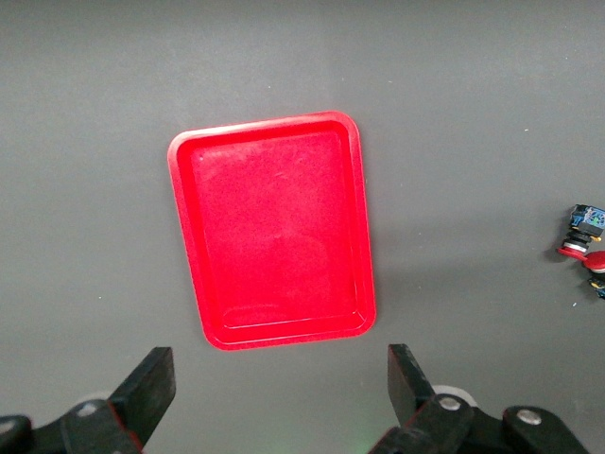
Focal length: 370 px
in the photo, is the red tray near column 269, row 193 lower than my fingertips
No
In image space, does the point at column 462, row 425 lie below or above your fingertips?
Below
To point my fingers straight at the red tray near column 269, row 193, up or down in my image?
Up
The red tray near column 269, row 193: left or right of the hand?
Left
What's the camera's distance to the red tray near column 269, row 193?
54.0 centimeters
